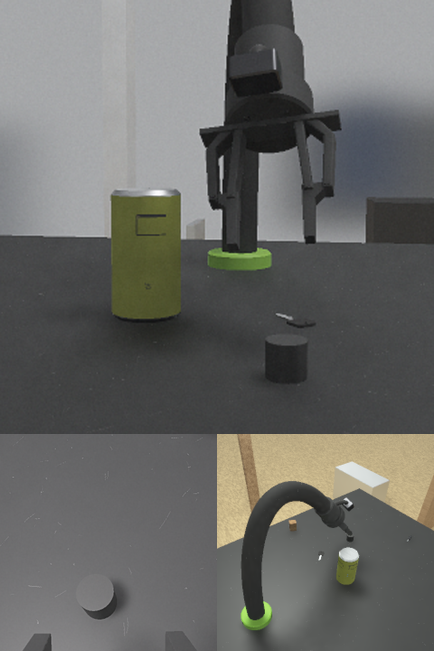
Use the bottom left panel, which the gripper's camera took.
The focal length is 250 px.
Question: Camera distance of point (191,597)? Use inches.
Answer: 8.0 inches

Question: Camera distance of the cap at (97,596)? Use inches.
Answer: 7.4 inches

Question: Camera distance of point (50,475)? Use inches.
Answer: 11.8 inches

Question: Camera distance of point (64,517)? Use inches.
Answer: 10.4 inches

